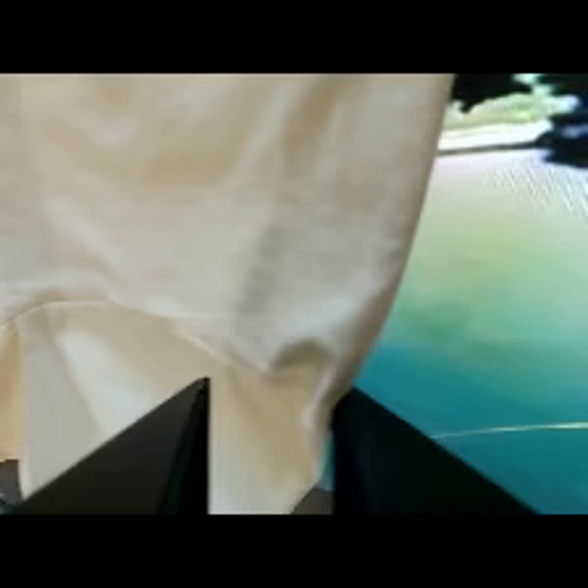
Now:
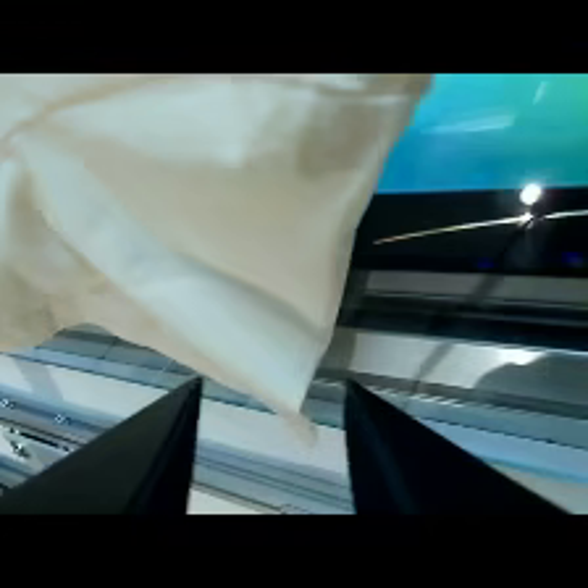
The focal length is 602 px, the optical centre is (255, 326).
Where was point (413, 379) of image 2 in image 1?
out of view
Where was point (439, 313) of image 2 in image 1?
out of view
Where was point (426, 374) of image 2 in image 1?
out of view
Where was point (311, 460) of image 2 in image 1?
out of view
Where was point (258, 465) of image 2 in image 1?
out of view
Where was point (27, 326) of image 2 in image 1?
out of view
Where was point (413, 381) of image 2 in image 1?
out of view
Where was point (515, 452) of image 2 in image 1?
out of view
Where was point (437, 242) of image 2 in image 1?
out of view
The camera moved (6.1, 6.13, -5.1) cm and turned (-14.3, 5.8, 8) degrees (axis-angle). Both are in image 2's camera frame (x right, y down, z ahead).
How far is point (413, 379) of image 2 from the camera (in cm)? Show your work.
Same point in image 1: out of view, so can't triangulate
Depth ~ 25.7 cm
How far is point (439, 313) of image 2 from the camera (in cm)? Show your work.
Same point in image 1: out of view, so can't triangulate
Depth ~ 24.5 cm
